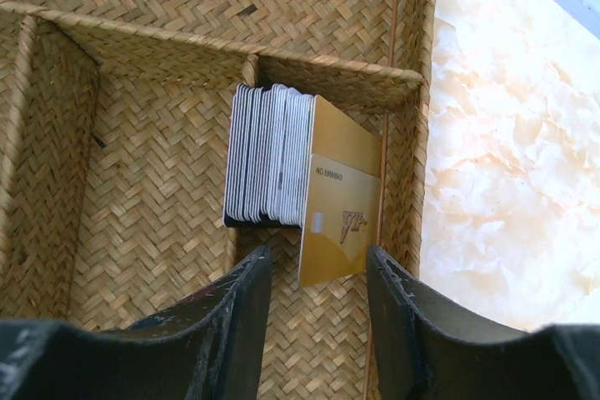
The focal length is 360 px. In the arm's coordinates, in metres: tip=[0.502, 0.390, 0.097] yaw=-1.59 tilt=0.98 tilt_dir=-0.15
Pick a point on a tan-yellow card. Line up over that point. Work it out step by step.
Tan-yellow card: at (339, 233)
Where the gripper would land: (318, 251)
Gap right in the image ≈ 0.013 m
Gap up in the image ≈ 0.008 m
Image right, in the arm's axes = (cos(yaw), sin(yaw)) = (cos(-1.59), sin(-1.59)) = (-0.019, -1.000)
Image up, in the arm's axes = (-sin(yaw), cos(yaw)) = (1.000, -0.019)
Move = gap right × image right + gap up × image up = 0.013 × (-0.019, -1.000) + 0.008 × (1.000, -0.019) = (0.008, -0.013) m
Target = tip + move = (0.502, 0.390) + (0.008, -0.013) = (0.510, 0.377) m
Length of the move = √(0.008² + (-0.013)²) = 0.015 m
Lined up before the move (within 0.02 m)? 0.015 < 0.02, so yes
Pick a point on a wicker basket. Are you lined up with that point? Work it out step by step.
Wicker basket: at (103, 92)
Where the gripper would land: (318, 251)
Gap right in the image ≈ -0.110 m
Gap up in the image ≈ 0.085 m
Image right, in the arm's axes = (cos(yaw), sin(yaw)) = (cos(-1.59), sin(-1.59)) = (-0.019, -1.000)
Image up, in the arm's axes = (-sin(yaw), cos(yaw)) = (1.000, -0.019)
Move = gap right × image right + gap up × image up = -0.110 × (-0.019, -1.000) + 0.085 × (1.000, -0.019) = (0.087, 0.108) m
Target = tip + move = (0.502, 0.390) + (0.087, 0.108) = (0.589, 0.498) m
Length of the move = √(0.087² + 0.108²) = 0.139 m
Lined up (within 0.02 m)? 0.139 ≥ 0.02, so no
